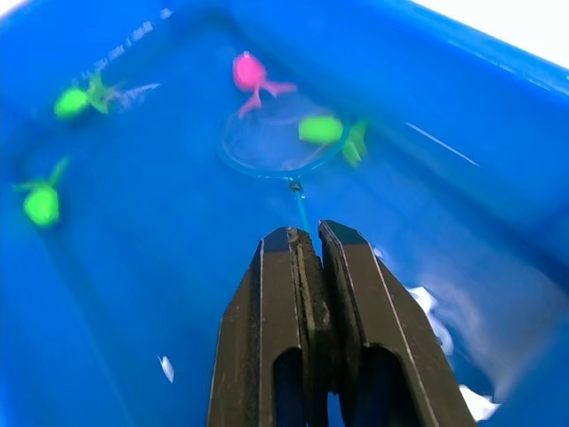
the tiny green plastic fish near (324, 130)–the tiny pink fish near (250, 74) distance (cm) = 5.6
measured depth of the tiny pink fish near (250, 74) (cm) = 19.0
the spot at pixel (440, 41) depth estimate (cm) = 11.3
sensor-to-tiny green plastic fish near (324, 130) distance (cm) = 17.1
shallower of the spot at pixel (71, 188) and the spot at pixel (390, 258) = spot at pixel (390, 258)
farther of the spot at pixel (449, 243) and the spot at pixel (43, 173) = spot at pixel (43, 173)
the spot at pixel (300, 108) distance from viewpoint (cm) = 18.0
